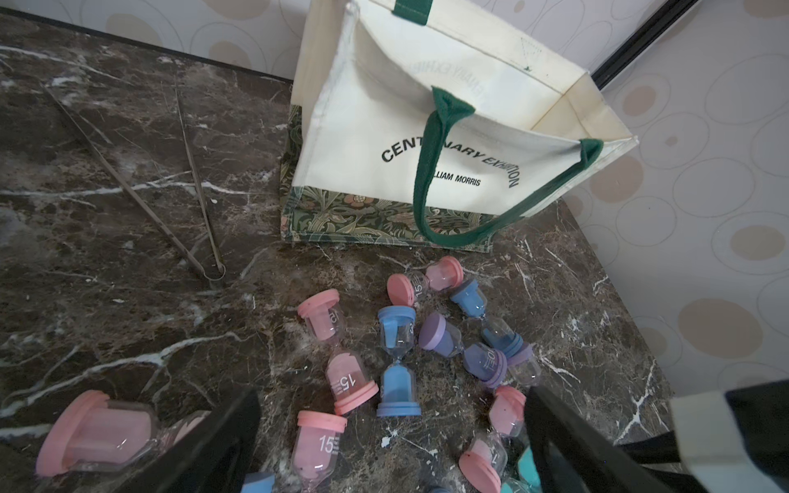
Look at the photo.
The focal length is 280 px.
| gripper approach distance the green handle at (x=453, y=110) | 14.0cm. |
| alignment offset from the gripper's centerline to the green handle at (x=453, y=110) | Right: 4.2cm / up: 8.0cm. |
